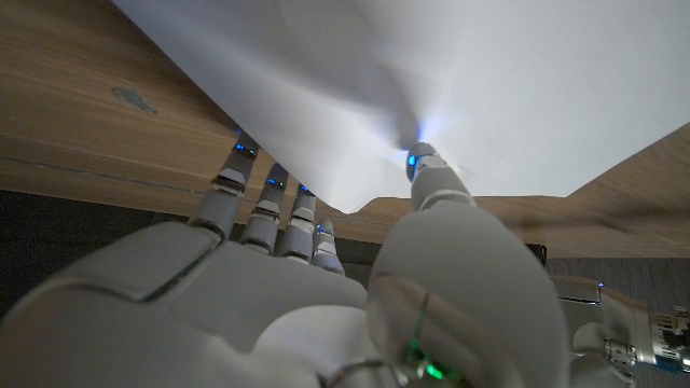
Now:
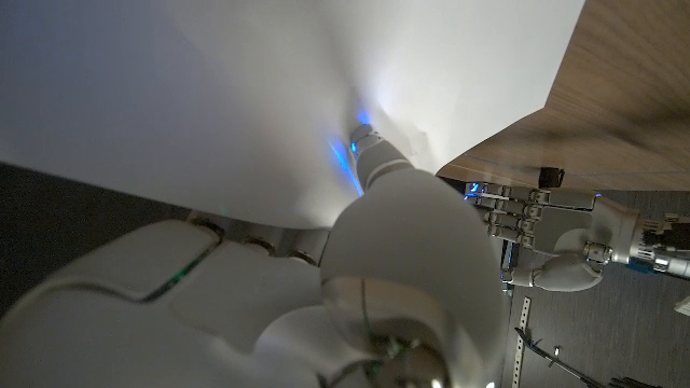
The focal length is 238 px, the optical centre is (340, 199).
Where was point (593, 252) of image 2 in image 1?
[616, 351]
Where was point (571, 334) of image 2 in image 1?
out of view
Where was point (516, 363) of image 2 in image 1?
out of view
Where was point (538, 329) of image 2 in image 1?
out of view
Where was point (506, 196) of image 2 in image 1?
hidden
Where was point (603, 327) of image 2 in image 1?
out of view
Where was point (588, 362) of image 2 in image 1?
out of view
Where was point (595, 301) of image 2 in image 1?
hidden
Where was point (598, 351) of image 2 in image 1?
out of view
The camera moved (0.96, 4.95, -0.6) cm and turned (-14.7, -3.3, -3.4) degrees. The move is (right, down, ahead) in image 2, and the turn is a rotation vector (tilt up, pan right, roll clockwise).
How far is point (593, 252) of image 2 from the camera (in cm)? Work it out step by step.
Match in image 1: (616, 351)
Lens distortion: small, but non-square pixels can throw off triangulation
Depth ~ 30.7 cm
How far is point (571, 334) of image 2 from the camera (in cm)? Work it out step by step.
Match in image 1: out of view, so can't triangulate
Depth ~ 152.4 cm
